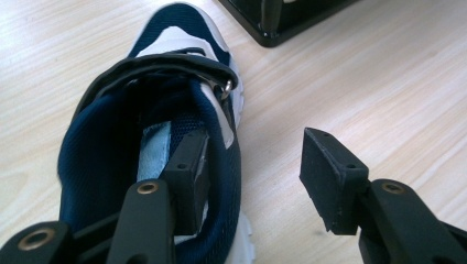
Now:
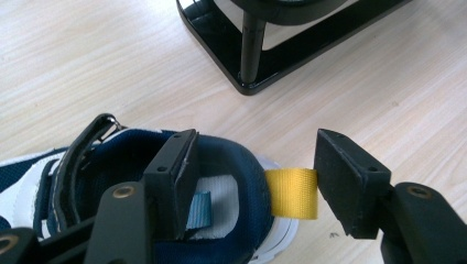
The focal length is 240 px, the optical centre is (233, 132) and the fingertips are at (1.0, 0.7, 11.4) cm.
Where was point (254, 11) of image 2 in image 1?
out of view
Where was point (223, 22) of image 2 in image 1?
out of view
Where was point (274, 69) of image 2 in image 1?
[297, 20]
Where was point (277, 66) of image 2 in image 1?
[300, 16]
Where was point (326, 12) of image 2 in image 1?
out of view
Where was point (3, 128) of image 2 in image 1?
[25, 80]
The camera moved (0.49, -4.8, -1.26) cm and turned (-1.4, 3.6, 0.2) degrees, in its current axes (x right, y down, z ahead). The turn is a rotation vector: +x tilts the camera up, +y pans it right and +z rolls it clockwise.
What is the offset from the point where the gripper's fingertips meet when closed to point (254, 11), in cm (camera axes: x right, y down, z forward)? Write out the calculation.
Same point in image 1: out of view, so can't triangulate
Depth ≈ 14.6 cm
Right of the camera = (x − centre x) × depth ÷ focal length = (254 − 233) × 14.6 ÷ 240 = 1.3 cm
Down from the camera = (y − centre y) × depth ÷ focal length = (11 − 132) × 14.6 ÷ 240 = -7.4 cm
Offset = (right, down, depth) − fingertips = (1.3, -7.4, 14.6) − (1.0, 0.7, 11.4) = (0.3, -8.1, 3.2) cm
Is that point where the fingertips would close? no
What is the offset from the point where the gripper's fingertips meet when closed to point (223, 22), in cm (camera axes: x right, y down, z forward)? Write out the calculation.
Same point in image 1: out of view, so can't triangulate
Depth ≈ 25.3 cm
Right of the camera = (x − centre x) × depth ÷ focal length = (223 − 233) × 25.3 ÷ 240 = -1.1 cm
Down from the camera = (y − centre y) × depth ÷ focal length = (22 − 132) × 25.3 ÷ 240 = -11.6 cm
Offset = (right, down, depth) − fingertips = (-1.1, -11.6, 25.3) − (1.0, 0.7, 11.4) = (-2.1, -12.3, 13.9) cm
Is that point where the fingertips would close? no
